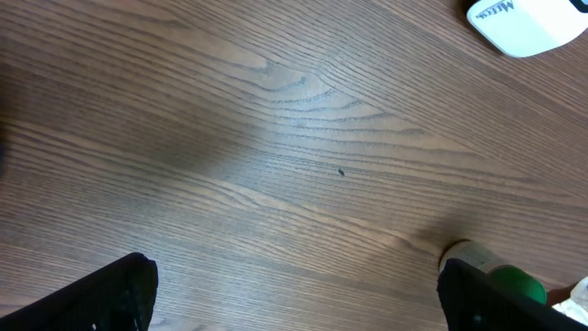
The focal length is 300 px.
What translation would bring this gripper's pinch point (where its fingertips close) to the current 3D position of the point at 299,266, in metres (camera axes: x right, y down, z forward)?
(0.006, 0.078, 0.239)

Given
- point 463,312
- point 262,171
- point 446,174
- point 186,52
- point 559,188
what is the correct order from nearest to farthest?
point 463,312 → point 186,52 → point 262,171 → point 446,174 → point 559,188

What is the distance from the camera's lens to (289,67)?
0.926 feet

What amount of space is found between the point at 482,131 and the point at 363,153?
15.3 centimetres

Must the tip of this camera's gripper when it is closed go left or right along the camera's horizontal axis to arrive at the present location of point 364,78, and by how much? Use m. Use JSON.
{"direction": "right", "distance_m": 0.070}

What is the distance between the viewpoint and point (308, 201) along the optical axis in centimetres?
31.8

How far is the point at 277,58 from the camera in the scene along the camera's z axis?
27.8 cm

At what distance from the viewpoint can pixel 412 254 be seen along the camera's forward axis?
1.199 feet

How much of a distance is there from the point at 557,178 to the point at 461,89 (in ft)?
0.664

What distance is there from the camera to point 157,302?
12.09 inches

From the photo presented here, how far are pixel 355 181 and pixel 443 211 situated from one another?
0.127 meters

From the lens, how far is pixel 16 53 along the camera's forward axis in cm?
23.3

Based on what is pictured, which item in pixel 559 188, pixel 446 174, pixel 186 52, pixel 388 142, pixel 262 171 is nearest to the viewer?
pixel 186 52

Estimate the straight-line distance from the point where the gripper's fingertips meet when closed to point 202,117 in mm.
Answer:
214

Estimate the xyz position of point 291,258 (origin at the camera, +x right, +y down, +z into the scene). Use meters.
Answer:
(-0.004, 0.102, 0.330)

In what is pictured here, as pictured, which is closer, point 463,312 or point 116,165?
point 463,312

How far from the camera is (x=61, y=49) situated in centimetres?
23.9

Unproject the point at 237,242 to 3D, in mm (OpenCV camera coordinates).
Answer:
(-61, 79, 311)

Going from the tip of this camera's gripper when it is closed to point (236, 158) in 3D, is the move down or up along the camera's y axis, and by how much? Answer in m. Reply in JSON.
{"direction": "up", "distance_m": 0.041}

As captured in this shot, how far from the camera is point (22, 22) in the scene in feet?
0.753

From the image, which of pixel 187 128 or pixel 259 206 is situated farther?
pixel 259 206

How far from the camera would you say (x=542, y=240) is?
16.23 inches

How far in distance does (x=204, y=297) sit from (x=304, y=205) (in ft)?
0.477

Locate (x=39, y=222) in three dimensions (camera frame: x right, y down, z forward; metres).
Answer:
(-0.230, 0.051, 0.264)

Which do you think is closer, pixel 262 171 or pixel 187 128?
pixel 187 128

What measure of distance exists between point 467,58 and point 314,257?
27.6 cm

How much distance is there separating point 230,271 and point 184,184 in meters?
0.107
